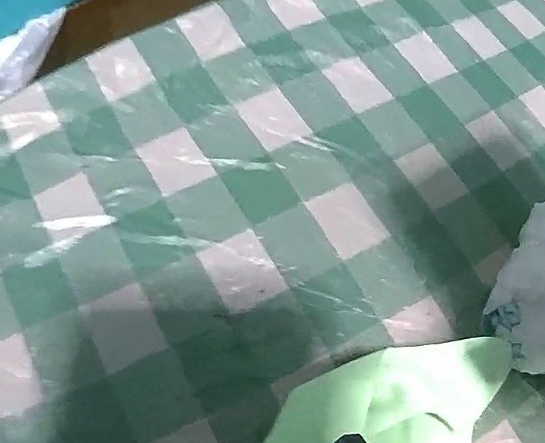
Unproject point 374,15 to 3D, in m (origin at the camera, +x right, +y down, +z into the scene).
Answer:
(0.075, -0.141, 0.299)

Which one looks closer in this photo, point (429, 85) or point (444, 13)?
point (429, 85)

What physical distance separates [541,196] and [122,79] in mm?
253

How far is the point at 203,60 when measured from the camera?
267mm

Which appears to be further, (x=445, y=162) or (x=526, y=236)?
(x=445, y=162)

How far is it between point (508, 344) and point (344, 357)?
0.074 metres

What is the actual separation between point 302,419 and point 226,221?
0.349 feet

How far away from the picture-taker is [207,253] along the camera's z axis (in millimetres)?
221

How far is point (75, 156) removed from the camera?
237 mm

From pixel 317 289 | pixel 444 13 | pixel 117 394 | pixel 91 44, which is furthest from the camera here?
pixel 91 44

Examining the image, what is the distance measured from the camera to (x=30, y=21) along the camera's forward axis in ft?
1.231

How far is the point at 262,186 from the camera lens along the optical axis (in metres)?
0.241

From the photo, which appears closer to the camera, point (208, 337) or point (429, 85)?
point (208, 337)

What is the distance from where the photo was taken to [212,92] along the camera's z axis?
0.261m

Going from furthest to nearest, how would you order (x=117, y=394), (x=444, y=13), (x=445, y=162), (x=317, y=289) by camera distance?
1. (x=444, y=13)
2. (x=445, y=162)
3. (x=317, y=289)
4. (x=117, y=394)

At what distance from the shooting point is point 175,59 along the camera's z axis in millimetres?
263

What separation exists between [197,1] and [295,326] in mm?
447

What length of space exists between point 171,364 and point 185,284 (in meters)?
0.038

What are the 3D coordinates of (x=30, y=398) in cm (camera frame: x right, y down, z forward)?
(-10.2, 7.5, 17.2)

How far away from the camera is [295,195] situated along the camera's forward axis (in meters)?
0.240

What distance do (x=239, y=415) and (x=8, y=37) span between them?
39.3cm

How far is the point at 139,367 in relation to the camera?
0.621 feet

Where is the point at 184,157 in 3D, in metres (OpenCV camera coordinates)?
(-0.045, -0.034, 0.243)
